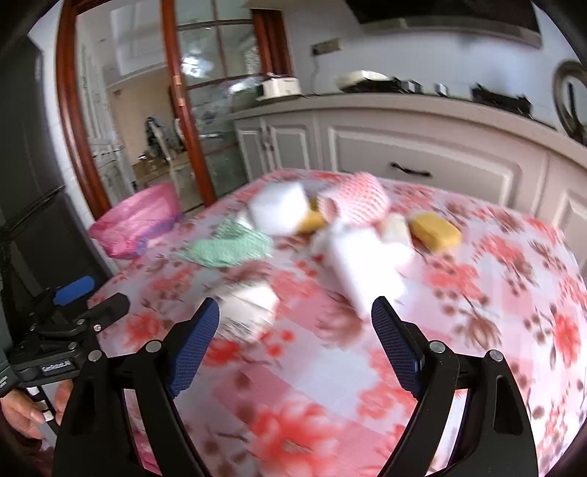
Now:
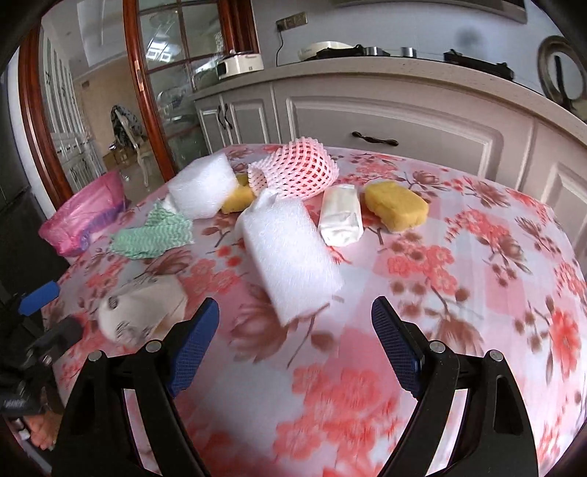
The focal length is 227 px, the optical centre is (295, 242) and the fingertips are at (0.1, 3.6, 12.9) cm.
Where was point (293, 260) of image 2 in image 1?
[370, 273]
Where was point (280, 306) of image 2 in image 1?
[360, 307]
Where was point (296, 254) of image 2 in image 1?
[372, 268]
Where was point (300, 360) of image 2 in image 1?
[374, 345]
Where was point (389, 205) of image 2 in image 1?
[431, 232]
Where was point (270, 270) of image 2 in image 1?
[354, 279]
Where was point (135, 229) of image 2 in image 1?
[214, 240]
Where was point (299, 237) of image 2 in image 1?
[375, 256]
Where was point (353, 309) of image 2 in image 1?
[409, 310]
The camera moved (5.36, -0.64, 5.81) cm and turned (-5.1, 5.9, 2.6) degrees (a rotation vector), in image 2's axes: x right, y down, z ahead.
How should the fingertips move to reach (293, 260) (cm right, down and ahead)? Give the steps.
Same point in image 1: (370, 273)
Lens distortion: too large to triangulate
Estimated depth: about 15.8 cm
Right of the camera = (x - centre x) * depth / focal length = (293 - 295) * 15.8 / 227 = -0.1 cm
Down from the camera = (y - centre y) * depth / focal length = (260 - 242) * 15.8 / 227 = 1.3 cm
From the fingertips = (right, down, depth) - fingertips = (-0.1, 1.3, 15.8) - (0.1, 3.6, 12.9) = (-0.2, -2.3, 2.9) cm
Would closing now pinch that exact spot? no
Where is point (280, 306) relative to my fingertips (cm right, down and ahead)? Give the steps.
Same point in image 1: (360, 307)
Lens distortion: too large to triangulate
Estimated depth: about 15.6 cm
Right of the camera: about -1.1 cm
Down from the camera: about 4.6 cm
From the fingertips = (right, down, depth) - fingertips = (-1.1, 4.6, 15.6) - (0.1, 3.6, 12.9) = (-1.2, 1.0, 2.7) cm
Would closing now pinch that exact spot? no
